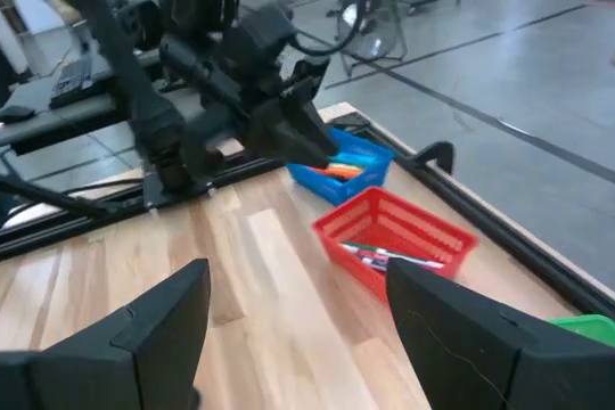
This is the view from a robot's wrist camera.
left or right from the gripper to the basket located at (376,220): right
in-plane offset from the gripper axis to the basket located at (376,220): right by 0.147 m and down by 0.141 m
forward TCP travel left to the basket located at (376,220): 0.375 m
